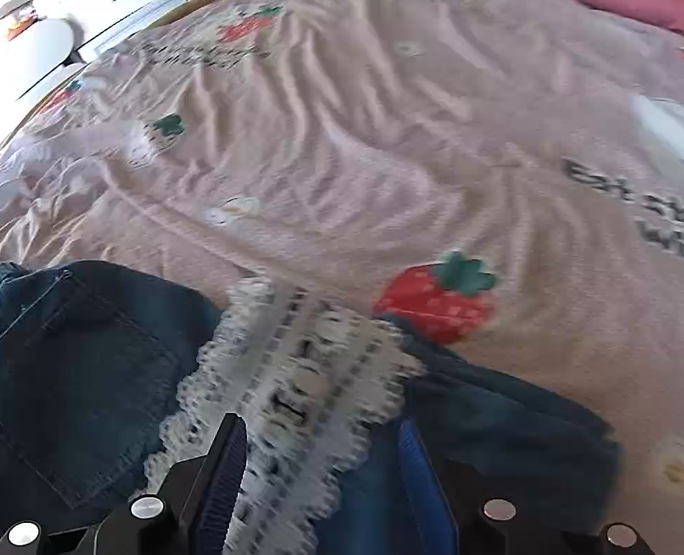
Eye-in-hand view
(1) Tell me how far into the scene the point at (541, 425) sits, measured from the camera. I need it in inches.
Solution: about 5.3in
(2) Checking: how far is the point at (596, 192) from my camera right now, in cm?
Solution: about 24.2cm
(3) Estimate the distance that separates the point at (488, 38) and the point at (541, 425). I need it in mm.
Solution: about 400mm
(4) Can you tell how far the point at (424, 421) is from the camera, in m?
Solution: about 0.143m
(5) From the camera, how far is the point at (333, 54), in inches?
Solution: about 15.7in
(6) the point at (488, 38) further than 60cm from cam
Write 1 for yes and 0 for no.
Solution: 0
